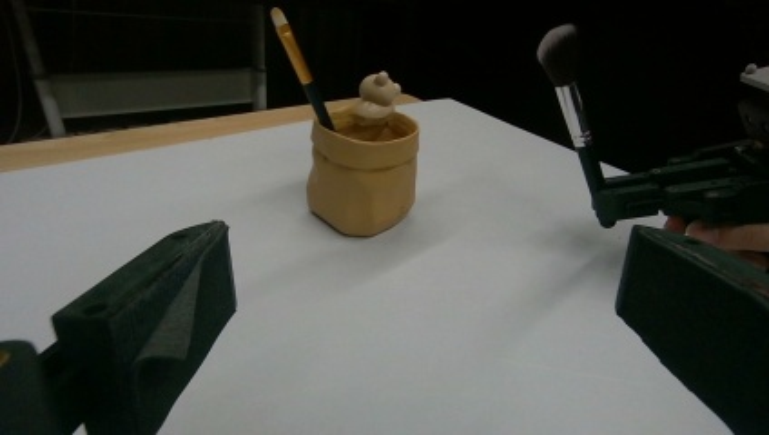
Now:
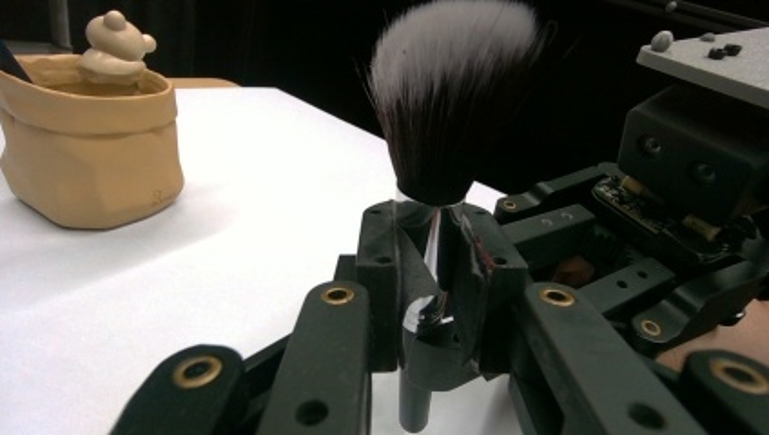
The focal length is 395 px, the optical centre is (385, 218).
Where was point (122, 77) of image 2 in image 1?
[381, 119]
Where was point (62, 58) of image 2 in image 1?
[343, 110]
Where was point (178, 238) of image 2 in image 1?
[418, 244]
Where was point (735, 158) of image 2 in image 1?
out of view
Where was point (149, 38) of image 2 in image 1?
[397, 86]
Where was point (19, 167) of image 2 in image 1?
[323, 192]
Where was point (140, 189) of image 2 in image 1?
[394, 206]
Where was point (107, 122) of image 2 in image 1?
[385, 159]
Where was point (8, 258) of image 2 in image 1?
[321, 257]
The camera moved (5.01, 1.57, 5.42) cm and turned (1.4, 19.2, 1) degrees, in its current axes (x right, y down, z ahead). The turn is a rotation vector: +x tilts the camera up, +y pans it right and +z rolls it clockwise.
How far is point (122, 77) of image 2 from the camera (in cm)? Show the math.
Same point in image 1: (381, 119)
Lens distortion: small
Corrected for the turn = (381, 119) rotated by (-1.4, -19.2, -1) degrees = (242, 125)
Disparity in x = 242 - 122 = 120 px
Pixels from centre = 242 - 385 = -143 px
Depth = (focal length * move right - pixels from centre * move ahead) / disparity = (395 * 5.01 - (-143) * 5.42) / 120 = (1978.95 - (-775.06)) / 120 = 2754.01 / 120 = 23.0 cm
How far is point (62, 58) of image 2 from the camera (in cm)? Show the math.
Same point in image 1: (343, 110)
Lens distortion: small
Corrected for the turn = (343, 110) rotated by (-1.4, -19.2, -1) degrees = (197, 112)
Disparity in x = 197 - 62 = 135 px
Pixels from centre = 197 - 385 = -188 px
Depth = (focal length * move right - pixels from centre * move ahead) / disparity = (395 * 5.01 - (-188) * 5.42) / 135 = (1978.95 - (-1018.96)) / 135 = 2997.91 / 135 = 22.2 cm
